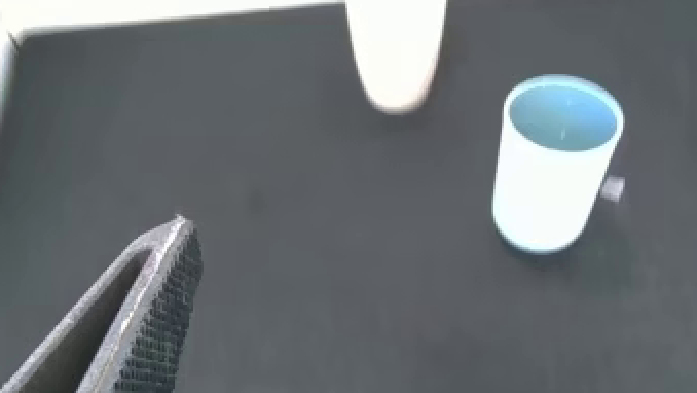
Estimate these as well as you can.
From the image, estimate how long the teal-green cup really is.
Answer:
The estimate for the length of the teal-green cup is 11.5 cm.
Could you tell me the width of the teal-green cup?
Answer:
Measured across, the teal-green cup comes to 6.5 cm.
